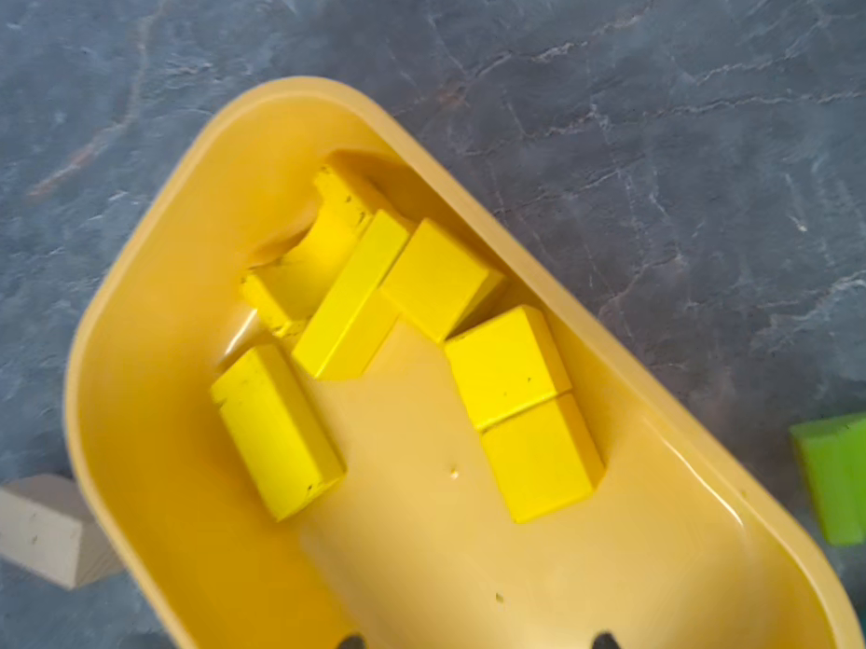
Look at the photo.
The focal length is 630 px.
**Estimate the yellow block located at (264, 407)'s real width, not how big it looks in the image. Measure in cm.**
3.4 cm

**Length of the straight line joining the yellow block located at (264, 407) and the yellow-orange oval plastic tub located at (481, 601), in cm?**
11.0 cm

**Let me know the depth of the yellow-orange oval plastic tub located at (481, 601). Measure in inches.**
9.3 in

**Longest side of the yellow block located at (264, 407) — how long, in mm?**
61 mm

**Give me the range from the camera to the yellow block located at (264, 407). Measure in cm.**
25.1 cm

